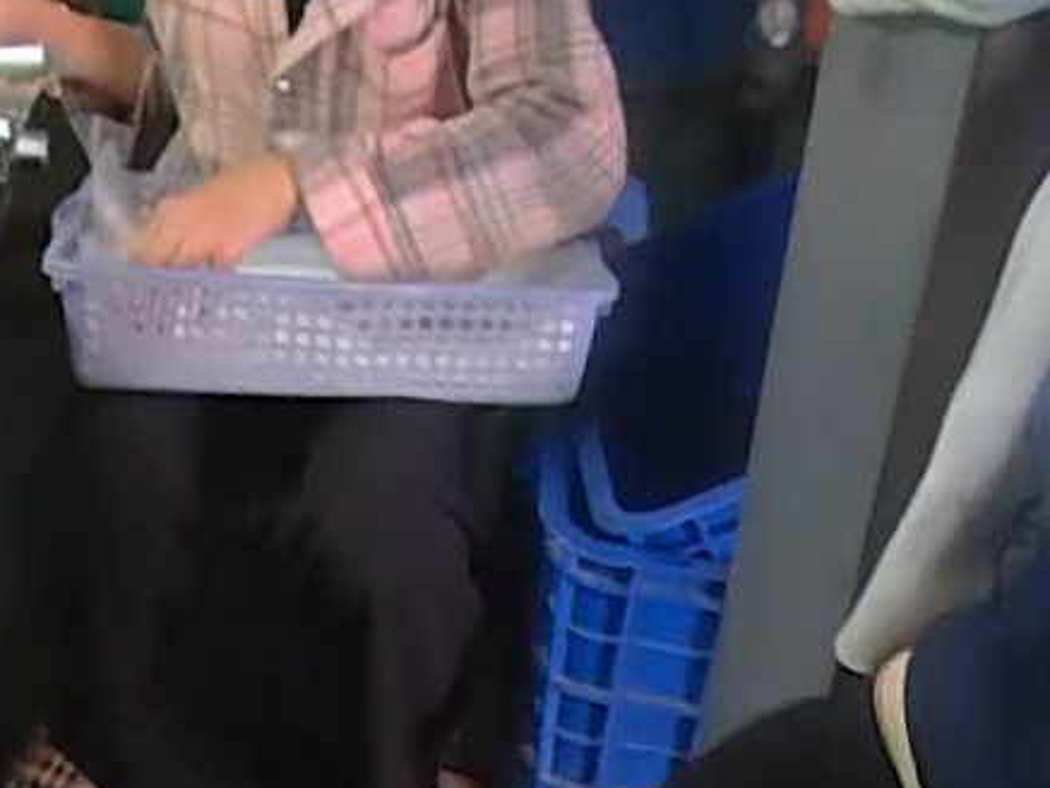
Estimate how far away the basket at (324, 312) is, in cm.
95.9
